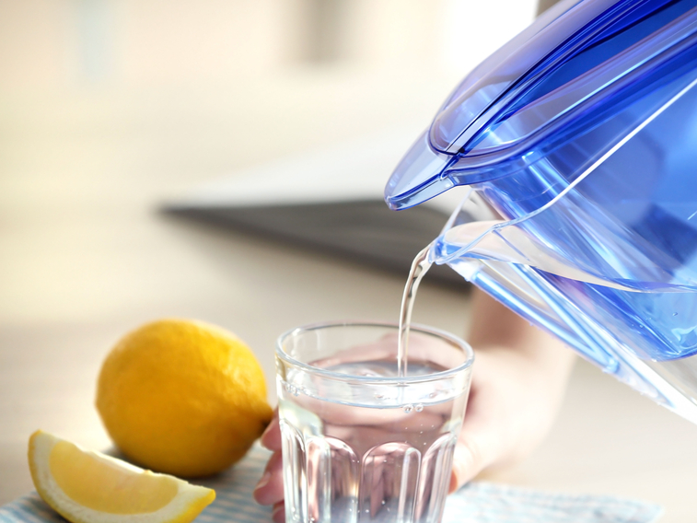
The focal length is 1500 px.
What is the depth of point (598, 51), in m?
0.503
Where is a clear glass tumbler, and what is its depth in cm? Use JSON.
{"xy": [367, 442], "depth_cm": 59.8}
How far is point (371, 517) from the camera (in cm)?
60.9
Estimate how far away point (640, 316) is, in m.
0.552
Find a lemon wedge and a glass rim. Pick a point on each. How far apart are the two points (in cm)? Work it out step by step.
Lemon wedge: at (111, 492), depth ~ 61.6 cm
Glass rim: at (380, 325), depth ~ 65.5 cm
Gap in the image plane ~ 12.8 cm
Depth gap = 65.5 - 61.6 = 3.9 cm
Total distance = sqrt(gap in the image plane**2 + depth gap**2) = sqrt(12.8**2 + 3.9**2) = 13.4 cm
